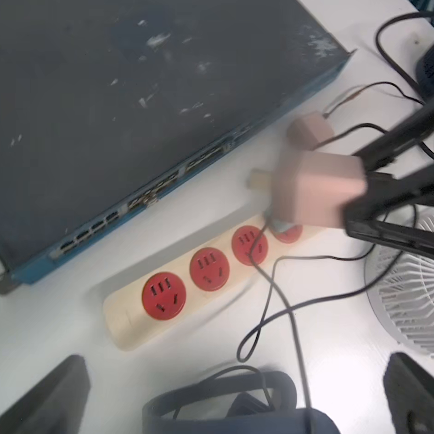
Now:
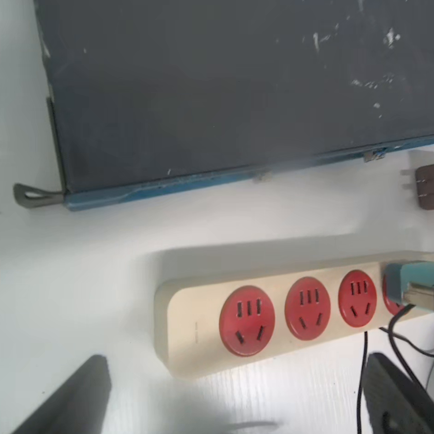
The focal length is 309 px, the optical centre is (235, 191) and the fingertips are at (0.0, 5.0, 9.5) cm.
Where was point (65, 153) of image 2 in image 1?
[1, 251]
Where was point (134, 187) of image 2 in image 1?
[50, 249]
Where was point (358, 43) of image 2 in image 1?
[177, 85]
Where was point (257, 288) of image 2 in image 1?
[163, 272]
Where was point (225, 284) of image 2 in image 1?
[139, 280]
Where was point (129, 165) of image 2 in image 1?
[40, 238]
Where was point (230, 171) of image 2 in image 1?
[115, 208]
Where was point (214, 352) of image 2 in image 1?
[146, 324]
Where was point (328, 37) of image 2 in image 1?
[152, 95]
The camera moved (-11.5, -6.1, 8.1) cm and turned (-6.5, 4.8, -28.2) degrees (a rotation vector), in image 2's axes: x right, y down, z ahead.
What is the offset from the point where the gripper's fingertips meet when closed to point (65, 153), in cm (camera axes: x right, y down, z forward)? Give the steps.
Same point in image 1: (1, 251)
Lens distortion: small
With the camera's turn undone = (1, 251) rotated by (6.5, -4.8, 28.2) degrees = (-35, 87)
Shift in x = -35 - 65 = -100 px
Pixels from centre = -35 - 235 = -270 px
Depth = (focal length · move right - pixels from centre · move ahead) / shift = (309 · (-11.5) - (-270) · 8.1) / (-100) = (-3553.5 - (-2187)) / (-100) = -1366.5 / (-100) = 13.7 cm
Right of the camera = (x - centre x) · depth / focal length = (65 - 235) · 13.7 / 309 = -7.5 cm
Down from the camera = (y - centre y) · depth / focal length = (153 - 191) · 13.7 / 309 = -1.7 cm
From the fingertips = (right, down, depth) - fingertips = (-7.5, -1.7, 13.7) - (0.0, 5.0, 9.5) = (-7.5, -6.7, 4.2) cm
Between the fingers? no
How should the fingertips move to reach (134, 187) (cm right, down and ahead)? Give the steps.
Same point in image 1: (50, 249)
Lens distortion: small
With the camera's turn undone = (50, 249) rotated by (6.5, -4.8, 28.2) degrees = (16, 111)
Shift in x = 16 - 134 = -118 px
Pixels from centre = 16 - 235 = -219 px
Depth = (focal length · move right - pixels from centre · move ahead) / shift = (309 · (-11.5) - (-219) · 8.1) / (-118) = (-3553.5 - (-1773.9)) / (-118) = -1779.6 / (-118) = 15.1 cm
Right of the camera = (x - centre x) · depth / focal length = (134 - 235) · 15.1 / 309 = -4.9 cm
Down from the camera = (y - centre y) · depth / focal length = (187 - 191) · 15.1 / 309 = -0.2 cm
From the fingertips = (right, down, depth) - fingertips = (-4.9, -0.2, 15.1) - (0.0, 5.0, 9.5) = (-4.9, -5.2, 5.6) cm
Between the fingers? no
